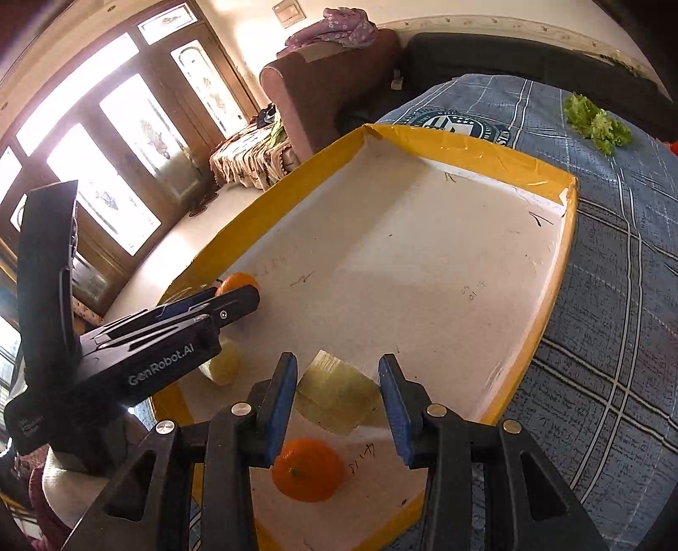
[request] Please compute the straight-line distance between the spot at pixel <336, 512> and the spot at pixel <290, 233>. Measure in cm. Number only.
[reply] 22.1
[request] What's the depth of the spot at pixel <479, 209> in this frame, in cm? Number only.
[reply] 18.3
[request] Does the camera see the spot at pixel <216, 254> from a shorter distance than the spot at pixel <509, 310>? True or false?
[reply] False
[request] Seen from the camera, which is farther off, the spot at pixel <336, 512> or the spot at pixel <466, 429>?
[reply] spot at pixel <336, 512>
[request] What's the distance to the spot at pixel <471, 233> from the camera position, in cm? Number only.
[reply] 17.3
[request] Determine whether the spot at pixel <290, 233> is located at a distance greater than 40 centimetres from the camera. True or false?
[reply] False
